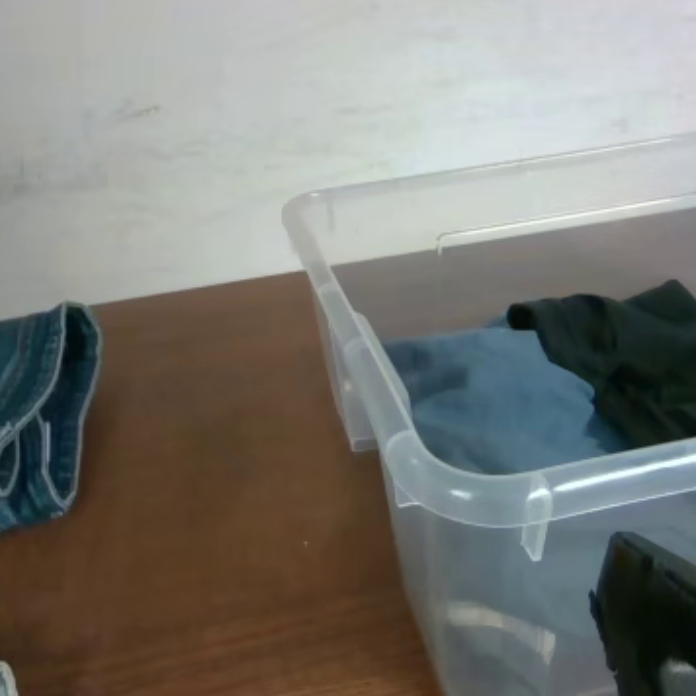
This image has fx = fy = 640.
Prompt: Looking at this photo's reflection in a mirror, which side of the picture is the black garment near (689, 380) on, left or right?
Response: Left.

Prompt: Hooking the black garment near (689, 380) and towing it rightward across the picture would take it which way, away from the centre or toward the centre?
Response: Away from the centre.

